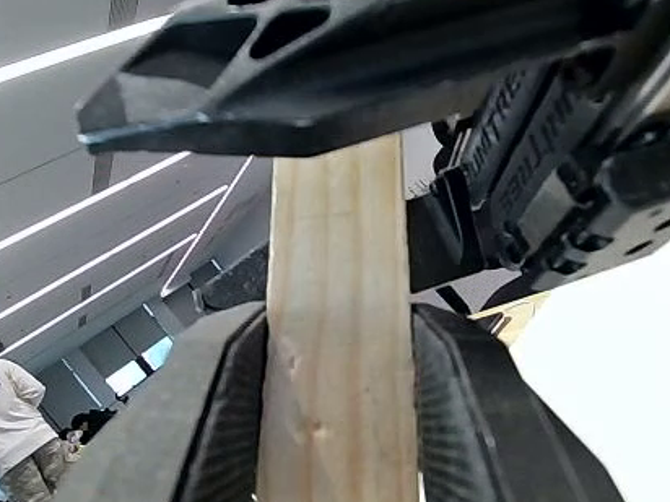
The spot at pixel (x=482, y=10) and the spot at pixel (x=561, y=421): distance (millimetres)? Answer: Roughly 63 millimetres.
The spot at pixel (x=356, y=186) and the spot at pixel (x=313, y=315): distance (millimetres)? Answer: Roughly 30 millimetres.
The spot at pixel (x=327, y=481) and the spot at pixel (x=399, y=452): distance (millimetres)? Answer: Roughly 13 millimetres.
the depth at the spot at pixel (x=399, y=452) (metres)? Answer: Roughly 0.082 metres.
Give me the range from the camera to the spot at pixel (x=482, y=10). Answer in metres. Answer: Roughly 0.082 metres.
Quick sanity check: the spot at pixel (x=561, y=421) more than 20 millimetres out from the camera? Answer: Yes.
